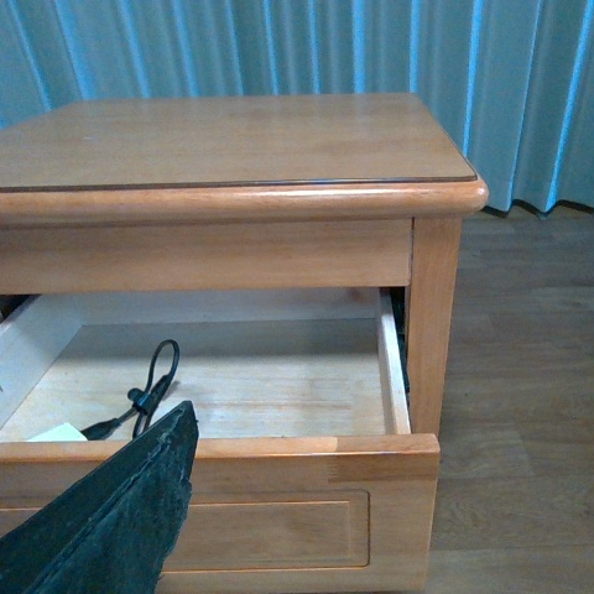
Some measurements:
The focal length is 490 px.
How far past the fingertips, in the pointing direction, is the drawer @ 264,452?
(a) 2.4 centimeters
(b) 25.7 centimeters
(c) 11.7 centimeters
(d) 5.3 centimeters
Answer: c
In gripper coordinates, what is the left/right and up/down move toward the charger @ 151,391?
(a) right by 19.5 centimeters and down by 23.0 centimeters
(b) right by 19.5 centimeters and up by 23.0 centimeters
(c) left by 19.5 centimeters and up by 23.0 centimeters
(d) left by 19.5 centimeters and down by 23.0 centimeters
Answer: d
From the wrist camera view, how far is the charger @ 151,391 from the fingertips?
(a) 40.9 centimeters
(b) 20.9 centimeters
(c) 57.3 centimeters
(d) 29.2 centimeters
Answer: a
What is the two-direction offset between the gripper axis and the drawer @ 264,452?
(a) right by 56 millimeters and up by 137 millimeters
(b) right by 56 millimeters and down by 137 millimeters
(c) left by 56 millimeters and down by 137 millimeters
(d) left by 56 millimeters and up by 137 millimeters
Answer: c
